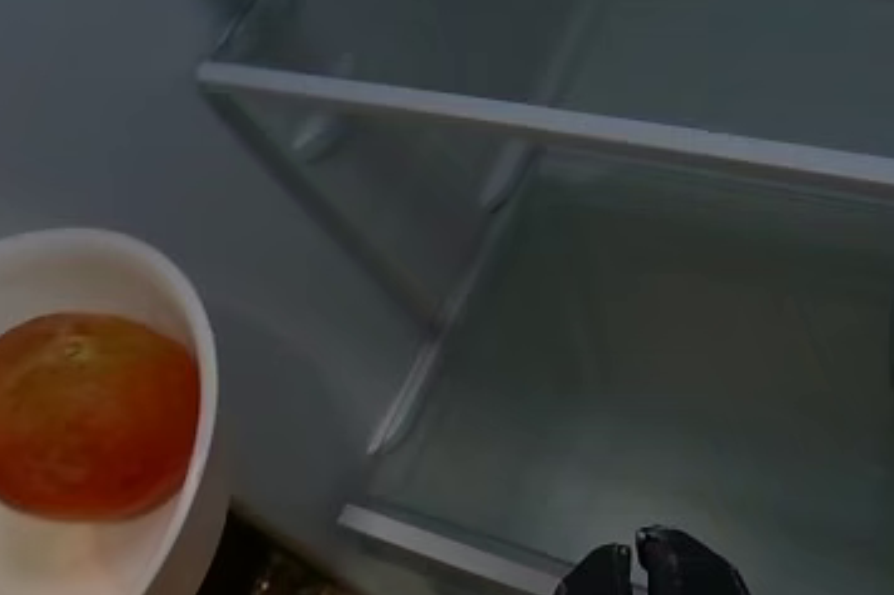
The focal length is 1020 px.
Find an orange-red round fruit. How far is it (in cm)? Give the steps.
Pixel: (81, 402)
Endpoints: (79, 315), (79, 518)
Size in the image = 518 - 315 = 203 px
Actual size ~ 5.7 cm
Depth = focal length * actual size / size in the image = 1020 * 5.7 / 203 = 28.6 cm
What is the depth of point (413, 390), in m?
0.556
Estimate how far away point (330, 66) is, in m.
0.449
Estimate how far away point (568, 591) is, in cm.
9.3
